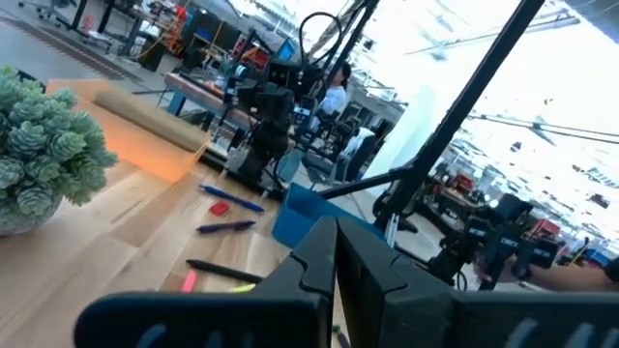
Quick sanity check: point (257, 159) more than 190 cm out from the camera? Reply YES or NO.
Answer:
NO
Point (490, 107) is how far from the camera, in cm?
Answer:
425.5 cm
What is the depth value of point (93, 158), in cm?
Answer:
30.6 cm
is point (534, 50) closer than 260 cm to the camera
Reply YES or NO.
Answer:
NO
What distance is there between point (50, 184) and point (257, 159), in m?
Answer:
0.511 m
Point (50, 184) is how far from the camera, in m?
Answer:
0.264 m
